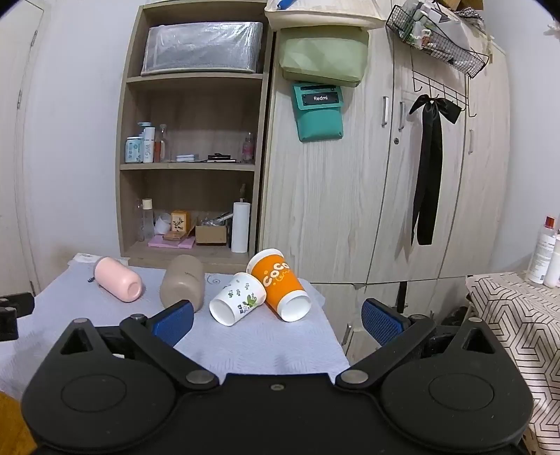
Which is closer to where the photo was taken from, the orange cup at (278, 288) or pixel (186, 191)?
The orange cup at (278, 288)

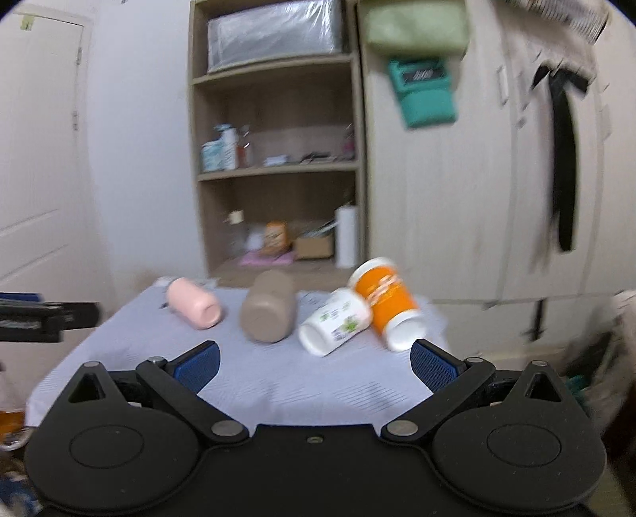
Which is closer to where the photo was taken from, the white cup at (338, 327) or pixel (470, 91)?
The white cup at (338, 327)

